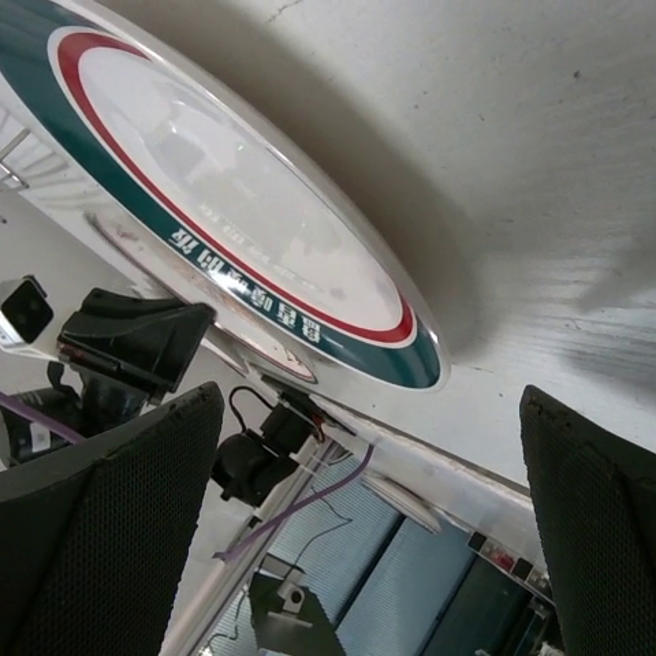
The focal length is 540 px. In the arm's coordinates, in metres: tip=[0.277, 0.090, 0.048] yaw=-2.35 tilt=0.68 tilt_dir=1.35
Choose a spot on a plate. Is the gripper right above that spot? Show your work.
Plate: pixel (175, 144)
Going straight down, the gripper lands at: (448, 288)
Gap right in the picture ≈ -0.112 m
Gap up in the picture ≈ -0.009 m, ignoring height (the point only appears above the landing spot because of the viewpoint)
Picture right, in the arm's axes = (cos(yaw), sin(yaw)) = (cos(-2.35), sin(-2.35)) = (-0.703, -0.711)
Picture up, in the arm's axes = (-sin(yaw), cos(yaw)) = (0.711, -0.703)
Move = gap right · picture right + gap up · picture up = -0.112 · (-0.703, -0.711) + (-0.009) · (0.711, -0.703) = (0.072, 0.086) m
Target = tip + move = (0.277, 0.090) + (0.072, 0.086) = (0.349, 0.176) m
Distance to move = √(0.072² + 0.086²) = 0.112 m
Lined up (within 0.02 m)? 0.112 ≥ 0.02, so no
